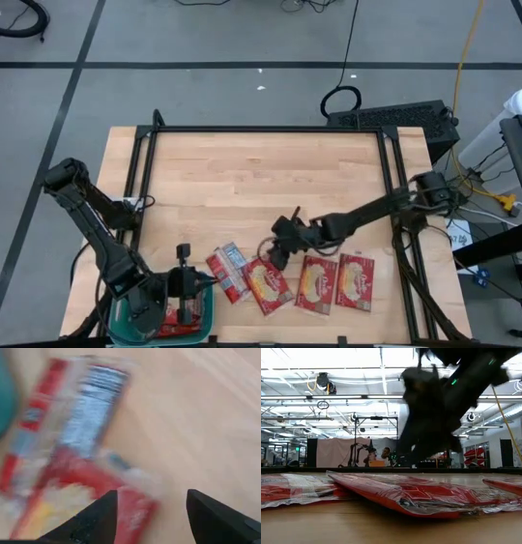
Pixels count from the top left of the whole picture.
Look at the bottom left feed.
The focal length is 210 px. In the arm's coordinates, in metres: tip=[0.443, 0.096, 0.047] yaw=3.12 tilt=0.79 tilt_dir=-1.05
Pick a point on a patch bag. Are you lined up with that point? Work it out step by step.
Patch bag: at (80, 416)
Going straight down, the gripper lands at: (174, 504)
Offset right in the image ≈ -0.080 m
Offset up in the image ≈ 0.080 m
Image right, in the arm's axes = (cos(yaw), sin(yaw)) = (cos(3.12), sin(3.12)) = (-1.000, 0.022)
Image up, in the arm's axes = (-sin(yaw), cos(yaw)) = (-0.022, -1.000)
Move = offset right × image right + offset up × image up = -0.080 × (-1.000, 0.022) + 0.080 × (-0.022, -1.000) = (0.078, -0.082) m
Target = tip + move = (0.443, 0.096) + (0.078, -0.082) = (0.521, 0.014) m
Length of the move = √(0.078² + (-0.082)²) = 0.113 m
Lined up (within 0.02 m)? 0.113 ≥ 0.02, so no
